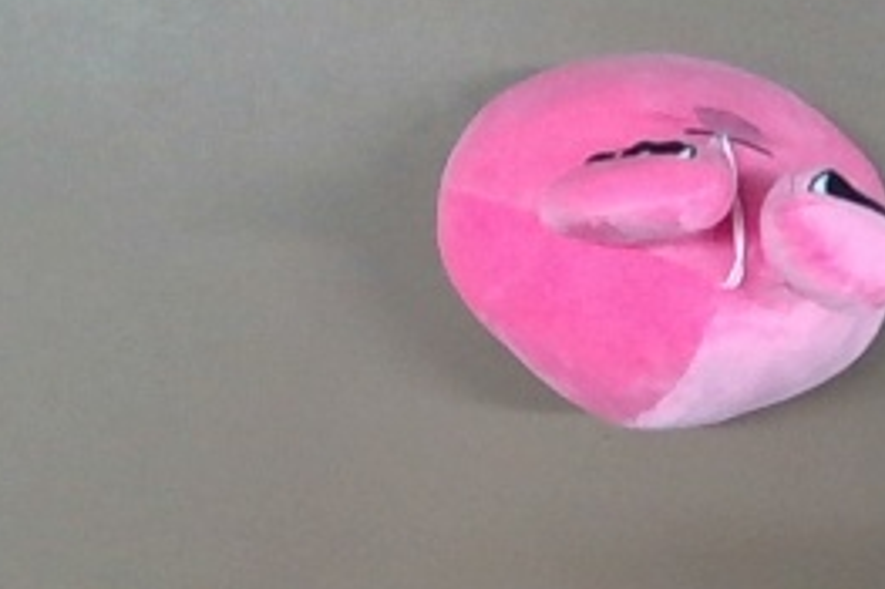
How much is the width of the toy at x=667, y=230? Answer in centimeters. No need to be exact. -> 17 centimeters
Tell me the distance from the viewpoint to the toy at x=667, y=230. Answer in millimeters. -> 424 millimeters
